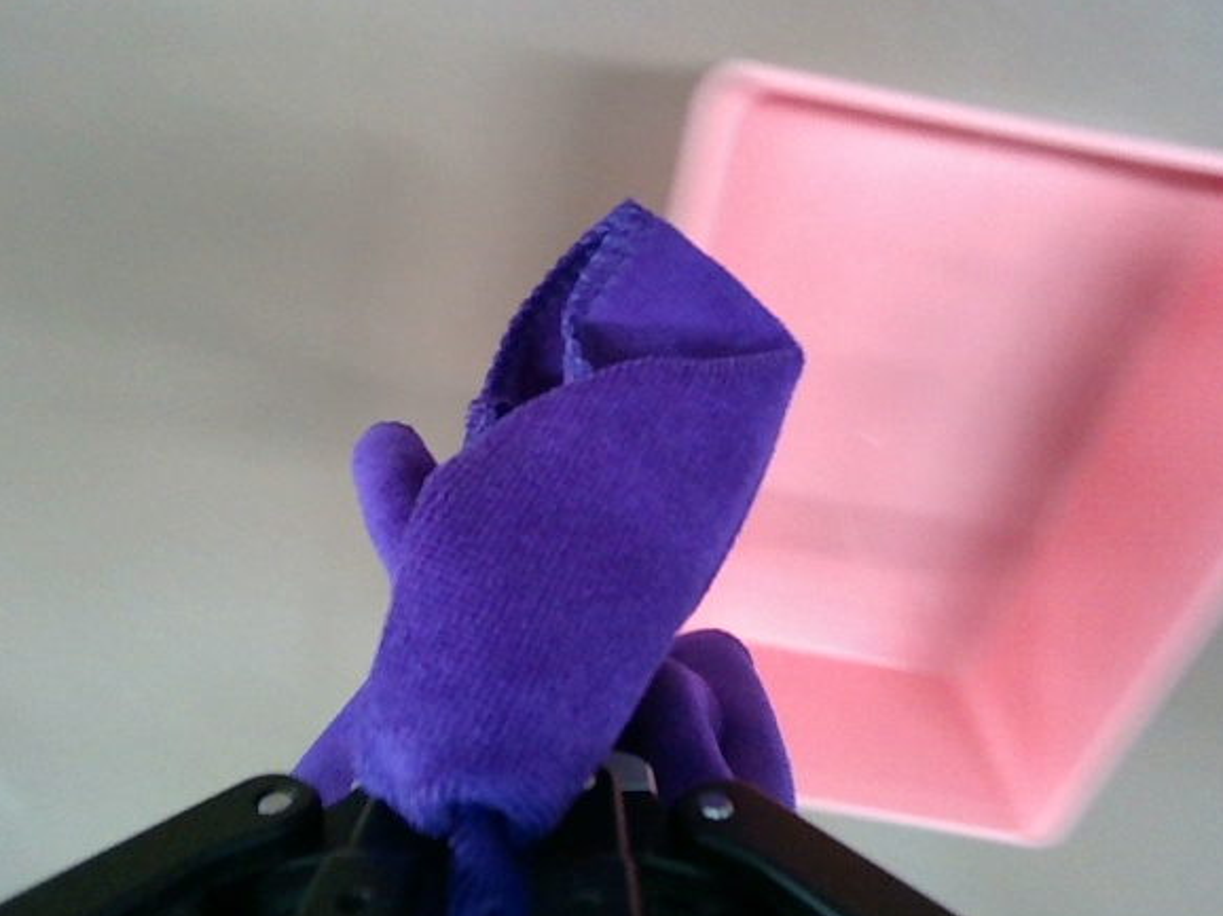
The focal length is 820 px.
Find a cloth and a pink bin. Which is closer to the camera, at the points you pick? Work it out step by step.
Cloth: pixel (546, 555), depth ≈ 11.3 cm
Pink bin: pixel (993, 544), depth ≈ 43.5 cm
Compare the depths: 11.3 < 43.5
Closer: cloth
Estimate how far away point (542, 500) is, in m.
0.117
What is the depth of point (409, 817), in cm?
10.7
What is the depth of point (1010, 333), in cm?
37.8
